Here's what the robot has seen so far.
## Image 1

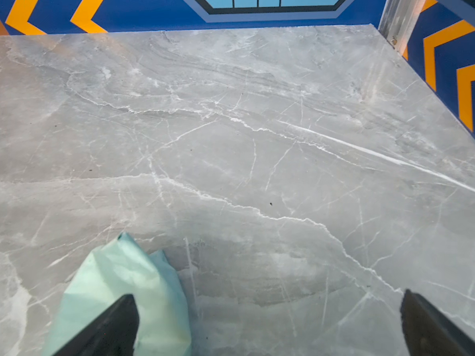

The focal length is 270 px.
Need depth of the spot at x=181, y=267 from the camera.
190 mm
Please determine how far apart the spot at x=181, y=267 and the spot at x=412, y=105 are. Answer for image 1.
281 mm
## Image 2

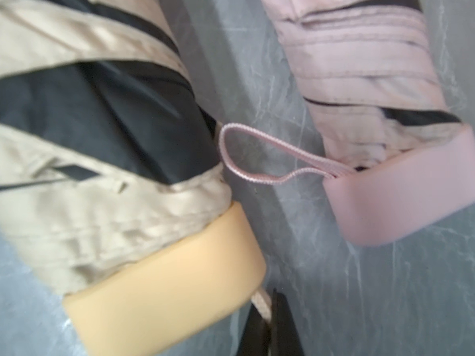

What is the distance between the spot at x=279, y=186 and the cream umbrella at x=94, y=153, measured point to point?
64 mm
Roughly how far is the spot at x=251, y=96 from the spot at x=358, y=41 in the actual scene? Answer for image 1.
201 mm
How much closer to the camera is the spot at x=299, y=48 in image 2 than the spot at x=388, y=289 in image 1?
89 mm
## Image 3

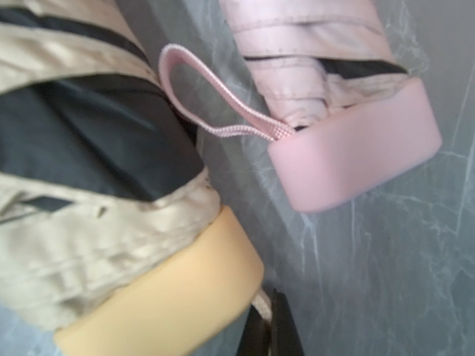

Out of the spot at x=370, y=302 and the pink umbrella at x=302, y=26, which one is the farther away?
The spot at x=370, y=302
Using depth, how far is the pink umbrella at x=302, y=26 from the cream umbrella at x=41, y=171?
68 mm
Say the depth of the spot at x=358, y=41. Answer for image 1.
363 mm
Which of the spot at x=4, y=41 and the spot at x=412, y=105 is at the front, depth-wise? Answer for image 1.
The spot at x=412, y=105
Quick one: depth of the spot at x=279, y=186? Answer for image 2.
105 mm
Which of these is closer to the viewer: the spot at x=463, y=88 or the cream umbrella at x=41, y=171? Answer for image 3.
The cream umbrella at x=41, y=171
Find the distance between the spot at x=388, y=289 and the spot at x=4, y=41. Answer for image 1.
512 mm
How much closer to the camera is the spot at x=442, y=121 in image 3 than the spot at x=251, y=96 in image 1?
189 mm
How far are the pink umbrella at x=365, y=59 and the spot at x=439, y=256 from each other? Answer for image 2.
91 mm
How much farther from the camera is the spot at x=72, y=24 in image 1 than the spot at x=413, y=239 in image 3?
306 mm
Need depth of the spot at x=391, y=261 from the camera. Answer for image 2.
108 mm
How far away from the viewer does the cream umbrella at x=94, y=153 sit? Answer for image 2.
65 mm
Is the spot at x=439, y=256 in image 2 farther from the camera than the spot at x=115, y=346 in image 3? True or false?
True
